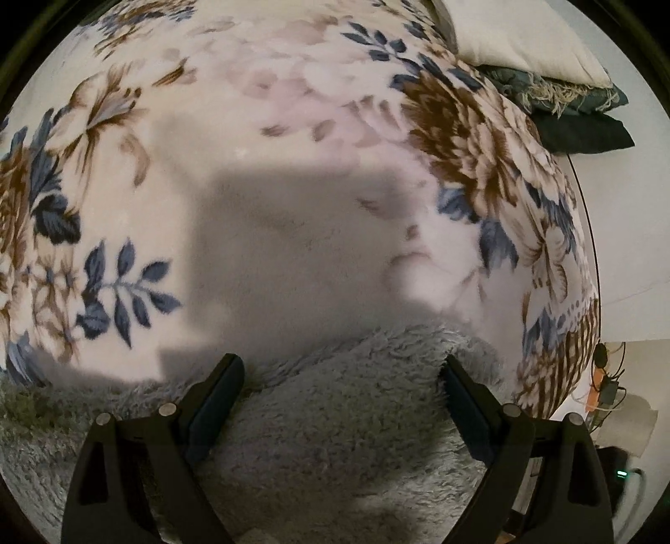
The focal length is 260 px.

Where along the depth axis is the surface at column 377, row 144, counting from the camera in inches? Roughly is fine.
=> approximately 6 inches
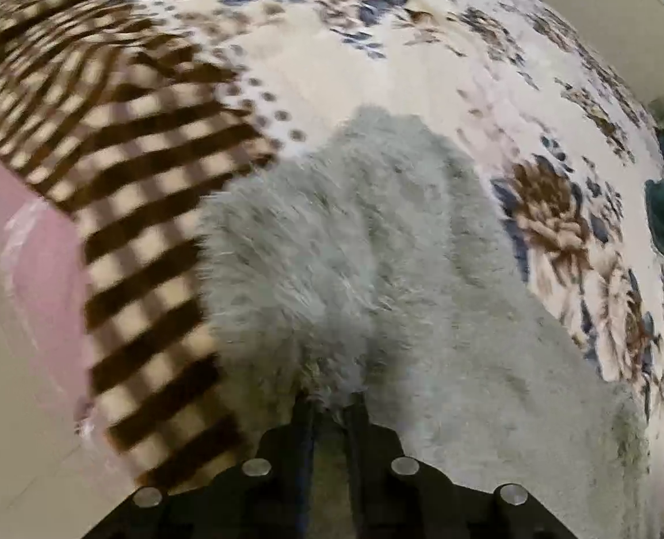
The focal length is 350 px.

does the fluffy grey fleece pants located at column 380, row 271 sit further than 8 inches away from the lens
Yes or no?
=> no
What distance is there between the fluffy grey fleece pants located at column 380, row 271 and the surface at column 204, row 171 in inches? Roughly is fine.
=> approximately 5 inches
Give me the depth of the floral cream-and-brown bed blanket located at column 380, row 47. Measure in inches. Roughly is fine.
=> approximately 12 inches
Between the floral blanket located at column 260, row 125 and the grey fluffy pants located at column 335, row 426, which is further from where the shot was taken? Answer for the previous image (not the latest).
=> the floral blanket
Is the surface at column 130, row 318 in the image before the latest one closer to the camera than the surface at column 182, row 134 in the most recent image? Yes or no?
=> yes
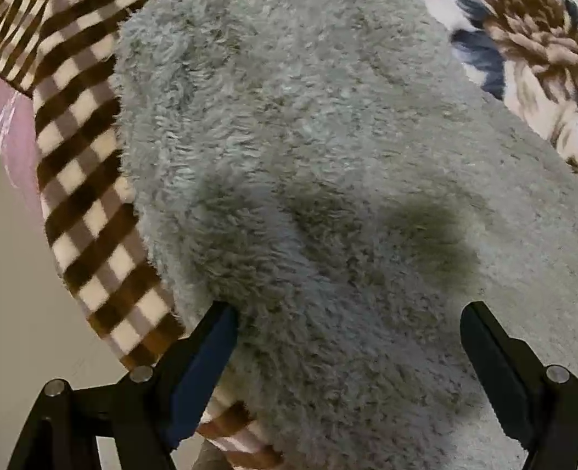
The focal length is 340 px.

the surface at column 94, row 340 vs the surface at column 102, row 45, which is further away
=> the surface at column 94, row 340
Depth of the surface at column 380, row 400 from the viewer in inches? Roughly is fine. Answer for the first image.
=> approximately 4 inches
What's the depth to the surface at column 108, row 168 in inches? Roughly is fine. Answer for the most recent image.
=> approximately 6 inches
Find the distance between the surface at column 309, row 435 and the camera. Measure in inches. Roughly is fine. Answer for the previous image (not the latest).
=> approximately 3 inches
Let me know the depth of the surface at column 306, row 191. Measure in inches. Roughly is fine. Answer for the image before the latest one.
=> approximately 6 inches
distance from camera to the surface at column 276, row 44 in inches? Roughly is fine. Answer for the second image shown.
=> approximately 10 inches
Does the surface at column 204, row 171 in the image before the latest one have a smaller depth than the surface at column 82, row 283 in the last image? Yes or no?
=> no
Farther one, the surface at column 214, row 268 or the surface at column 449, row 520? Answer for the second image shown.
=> the surface at column 214, row 268
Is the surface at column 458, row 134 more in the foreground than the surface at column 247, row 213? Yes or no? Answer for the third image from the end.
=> no
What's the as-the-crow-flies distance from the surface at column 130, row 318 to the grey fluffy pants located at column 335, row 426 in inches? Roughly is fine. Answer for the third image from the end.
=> approximately 4 inches
